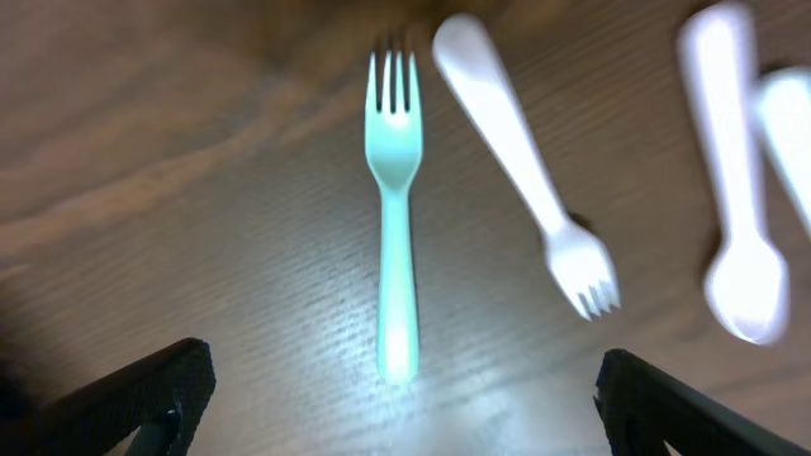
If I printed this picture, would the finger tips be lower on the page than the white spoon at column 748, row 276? yes
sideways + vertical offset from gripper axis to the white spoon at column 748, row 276 right: 17 centimeters, down: 4 centimeters
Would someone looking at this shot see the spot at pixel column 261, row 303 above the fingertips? yes
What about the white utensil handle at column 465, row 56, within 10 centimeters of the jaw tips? no
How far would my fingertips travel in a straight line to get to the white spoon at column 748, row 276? 21 centimeters
